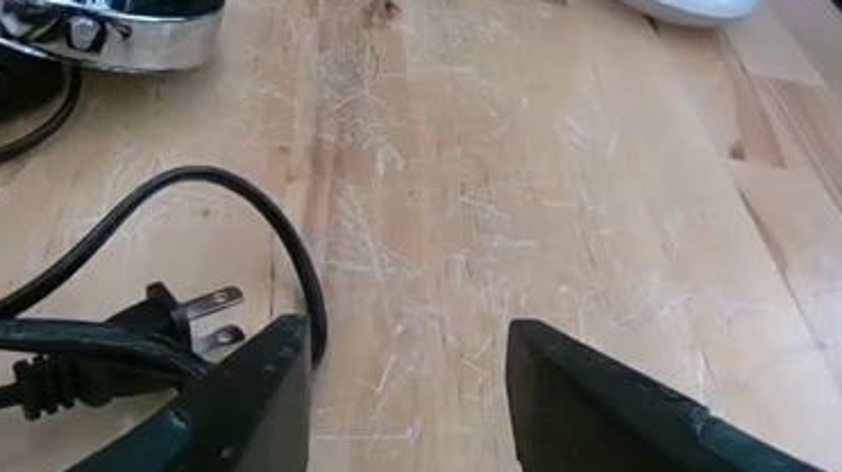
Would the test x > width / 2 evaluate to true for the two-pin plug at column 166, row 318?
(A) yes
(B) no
B
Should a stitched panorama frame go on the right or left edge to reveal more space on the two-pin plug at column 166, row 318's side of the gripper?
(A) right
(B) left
B
